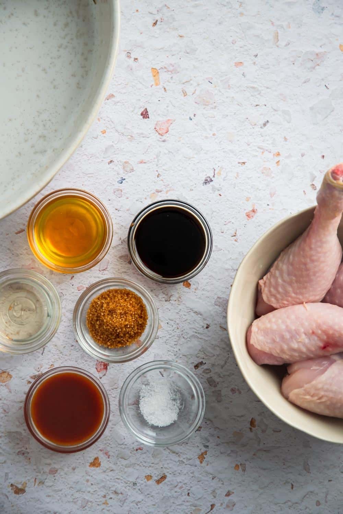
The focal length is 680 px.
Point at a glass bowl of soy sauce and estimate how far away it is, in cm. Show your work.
Location: (169, 241)
Edges: (127, 240), (212, 242)
Apparent size = sqrt((212 - 127)**2 + (242 - 240)**2) = 85 px
Physical size ~ 6.2 cm
Depth = focal length * physical size / apparent size = 680 * 6.2 / 85 = 49.6 cm
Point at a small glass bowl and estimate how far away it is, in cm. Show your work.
Location: (40, 436)
Edges: (59, 367), (71, 452)
Apparent size = sqrt((71 - 59)**2 + (452 - 367)**2) = 86 px
Physical size ~ 6.4 cm
Depth = focal length * physical size / apparent size = 680 * 6.4 / 86 = 50.6 cm
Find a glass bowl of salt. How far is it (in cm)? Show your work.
Location: (162, 403)
Edges: (146, 363), (177, 443)
Apparent size = sqrt((177 - 146)**2 + (443 - 363)**2) = 86 px
Physical size ~ 6.5 cm
Depth = focal length * physical size / apparent size = 680 * 6.5 / 86 = 51.4 cm
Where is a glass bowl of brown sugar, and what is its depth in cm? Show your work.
Location: (115, 320)
Edges: (74, 324), (157, 316)
Apparent size = sqrt((157 - 74)**2 + (324 - 316)**2) = 83 px
Physical size ~ 6.2 cm
Depth = focal length * physical size / apparent size = 680 * 6.2 / 83 = 50.8 cm
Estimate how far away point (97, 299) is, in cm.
50.0
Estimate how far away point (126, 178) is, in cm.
50.4
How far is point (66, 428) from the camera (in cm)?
51.2
